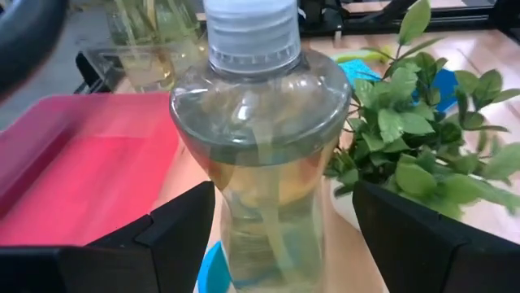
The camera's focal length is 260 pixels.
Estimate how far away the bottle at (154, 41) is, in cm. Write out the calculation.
Real span ≈ 12.7 cm
Edges: (116, 49), (200, 33)
Span in the image = sqrt((200 - 116)^2 + (49 - 33)^2) = 86 px
Depth = focal length * real span / span in the image = 260 * 12.7 / 86 = 38.4 cm
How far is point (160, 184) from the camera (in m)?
0.30
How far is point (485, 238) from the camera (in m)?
0.06
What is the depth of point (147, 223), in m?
0.07
